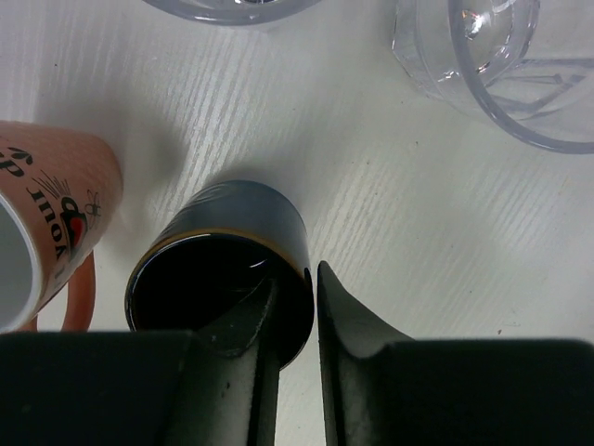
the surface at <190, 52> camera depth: 17 cm.
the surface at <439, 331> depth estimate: 23 cm.
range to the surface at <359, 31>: 16 cm.
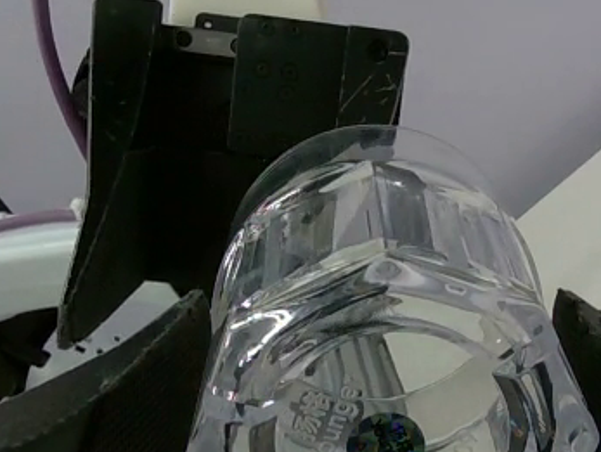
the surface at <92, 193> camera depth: 21 cm.
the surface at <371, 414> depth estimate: 12 cm.
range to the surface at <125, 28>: 23 cm.
